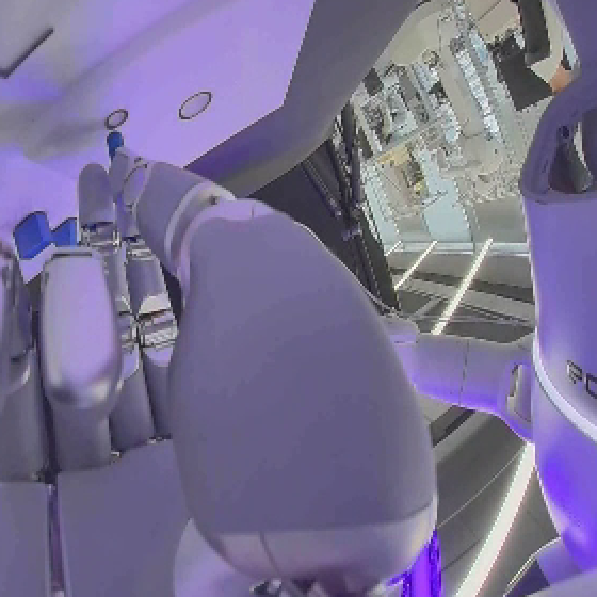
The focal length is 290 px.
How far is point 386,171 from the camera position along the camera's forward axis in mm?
3122

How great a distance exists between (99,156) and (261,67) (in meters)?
0.115

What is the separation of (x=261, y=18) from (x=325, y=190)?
0.633 metres

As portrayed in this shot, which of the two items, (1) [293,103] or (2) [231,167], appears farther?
(2) [231,167]

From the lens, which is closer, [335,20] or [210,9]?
[210,9]

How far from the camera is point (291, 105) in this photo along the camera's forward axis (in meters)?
0.278

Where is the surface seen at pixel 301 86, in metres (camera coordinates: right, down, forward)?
(0.011, -0.157, 0.245)

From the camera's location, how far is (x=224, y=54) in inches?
5.01

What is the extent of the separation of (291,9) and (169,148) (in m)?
0.112

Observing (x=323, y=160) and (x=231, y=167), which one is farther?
(x=323, y=160)

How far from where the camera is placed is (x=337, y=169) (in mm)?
760

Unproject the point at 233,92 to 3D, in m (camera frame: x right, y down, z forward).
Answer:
(-0.039, -0.112, 0.173)

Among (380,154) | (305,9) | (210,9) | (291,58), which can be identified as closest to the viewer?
(210,9)

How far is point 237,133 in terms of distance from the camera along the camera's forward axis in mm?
251

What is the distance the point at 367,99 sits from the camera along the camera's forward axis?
2.801 meters

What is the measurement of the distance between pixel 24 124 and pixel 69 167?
47mm

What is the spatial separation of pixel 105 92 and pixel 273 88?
154 mm

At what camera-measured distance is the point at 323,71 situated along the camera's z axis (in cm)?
24.1

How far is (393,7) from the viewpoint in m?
0.195

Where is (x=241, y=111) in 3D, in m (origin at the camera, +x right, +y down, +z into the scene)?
(-0.040, -0.122, 0.212)

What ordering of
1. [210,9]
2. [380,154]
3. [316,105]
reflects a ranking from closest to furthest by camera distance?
[210,9]
[316,105]
[380,154]

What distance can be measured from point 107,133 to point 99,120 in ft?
0.046

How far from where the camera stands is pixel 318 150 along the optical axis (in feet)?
2.465
